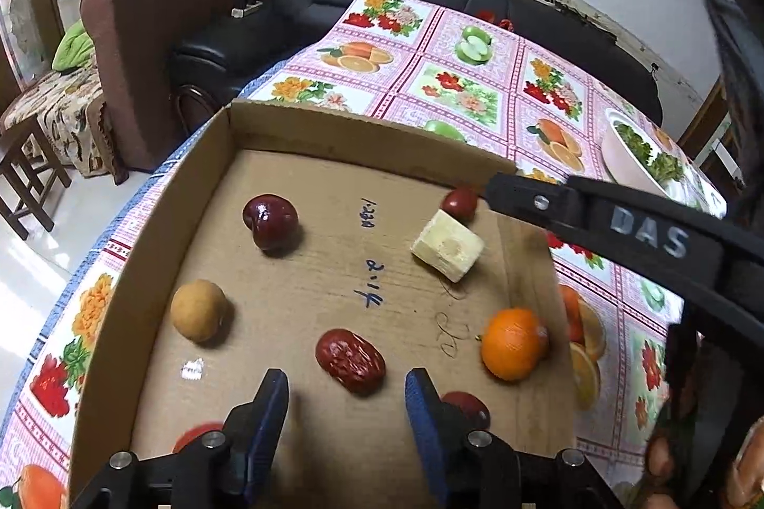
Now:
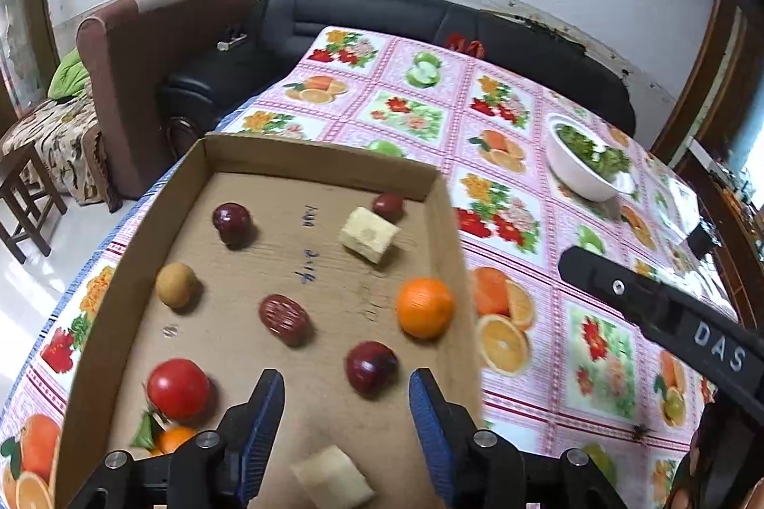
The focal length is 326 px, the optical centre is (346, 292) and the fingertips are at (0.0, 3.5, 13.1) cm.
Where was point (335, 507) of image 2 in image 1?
out of view
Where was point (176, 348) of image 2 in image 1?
[203, 394]
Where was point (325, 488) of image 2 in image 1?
out of view
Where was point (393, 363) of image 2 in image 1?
[485, 418]
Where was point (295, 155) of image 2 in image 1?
[346, 134]
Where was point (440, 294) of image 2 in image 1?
[534, 329]
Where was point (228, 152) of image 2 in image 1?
[259, 124]
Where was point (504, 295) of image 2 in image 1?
[579, 320]
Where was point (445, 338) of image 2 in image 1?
[532, 380]
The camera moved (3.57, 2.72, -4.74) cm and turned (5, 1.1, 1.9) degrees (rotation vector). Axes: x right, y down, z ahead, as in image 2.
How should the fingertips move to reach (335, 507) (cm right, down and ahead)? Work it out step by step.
In image 1: out of view, so can't triangulate
Depth by eye ≈ 12.4 cm
Right of the camera ≈ -0.5 cm
Down from the camera ≈ 9.7 cm
From the fingertips = (right, down, depth) − fingertips = (-0.5, 9.7, 12.4) − (0.0, 3.5, 13.1) = (-0.5, 6.2, -0.7) cm
If I closed now, would that point be between the fingertips? no
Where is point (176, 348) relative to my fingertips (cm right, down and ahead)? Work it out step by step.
In image 1: (203, 394)
Lens distortion: large, but it mostly cancels out here
Corrected for the turn = (203, 394) rotated by (-5, -1.1, -1.9) degrees = (195, 432)
Disparity in y = 432 − 348 = 84 px
Pixels from centre = 432 − 292 = 140 px
Depth = (focal length × move down − pixels from centre × move ahead) / disparity = (326 × 2.72 − 140 × (-4.74)) / 84 = (886.72 − (-663.6)) / 84 = 1550.32 / 84 = 18.5 cm
Right of the camera ≈ -10.8 cm
Down from the camera ≈ 3.5 cm
From the fingertips = (right, down, depth) − fingertips = (-10.8, 3.5, 18.5) − (0.0, 3.5, 13.1) = (-10.8, 0.0, 5.4) cm
If I closed now, would that point be between the fingertips? no
